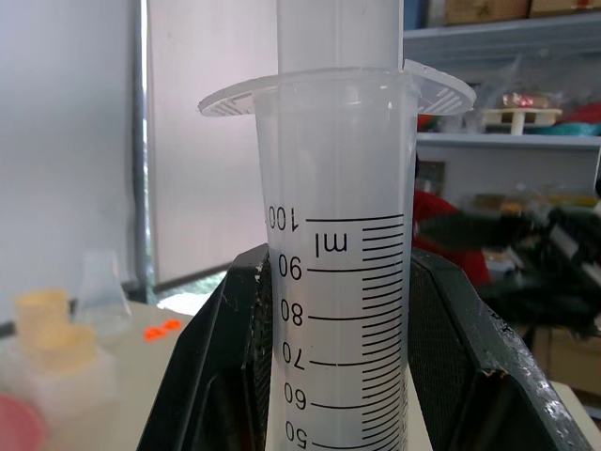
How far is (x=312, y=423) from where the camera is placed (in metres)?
0.088

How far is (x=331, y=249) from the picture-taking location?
7.8 cm

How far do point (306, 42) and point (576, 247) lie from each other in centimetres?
16.8

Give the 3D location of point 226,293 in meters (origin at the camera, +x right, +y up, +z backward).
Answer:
(-0.015, -0.013, -0.074)

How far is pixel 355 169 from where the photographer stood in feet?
0.249

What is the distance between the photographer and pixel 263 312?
78 mm

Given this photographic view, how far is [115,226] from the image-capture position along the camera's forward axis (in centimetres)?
84.0

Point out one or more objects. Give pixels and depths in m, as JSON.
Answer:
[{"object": "graduated barrel", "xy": [342, 311], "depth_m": 0.080}]

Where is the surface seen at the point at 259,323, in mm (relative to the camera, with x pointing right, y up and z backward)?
(-8, -19, -73)

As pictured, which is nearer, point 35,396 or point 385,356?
point 385,356

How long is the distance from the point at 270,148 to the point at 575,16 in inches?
55.14

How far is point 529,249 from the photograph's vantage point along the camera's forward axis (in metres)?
0.199

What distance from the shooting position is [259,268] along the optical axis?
0.081 meters

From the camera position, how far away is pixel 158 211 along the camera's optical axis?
0.920 meters

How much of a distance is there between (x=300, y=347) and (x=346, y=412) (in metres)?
0.019

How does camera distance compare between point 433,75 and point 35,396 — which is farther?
point 35,396

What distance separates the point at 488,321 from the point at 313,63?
6.1 cm

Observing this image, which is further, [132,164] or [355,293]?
[132,164]
